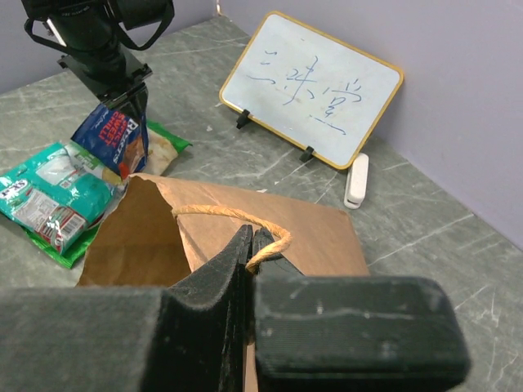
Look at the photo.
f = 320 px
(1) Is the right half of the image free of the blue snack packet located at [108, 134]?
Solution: Yes
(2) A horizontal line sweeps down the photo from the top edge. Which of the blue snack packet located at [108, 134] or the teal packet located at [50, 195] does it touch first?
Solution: The blue snack packet
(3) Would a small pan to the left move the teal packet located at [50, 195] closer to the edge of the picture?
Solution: No
